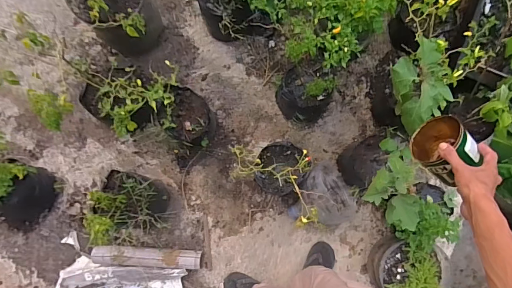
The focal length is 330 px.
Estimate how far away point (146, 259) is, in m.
1.207
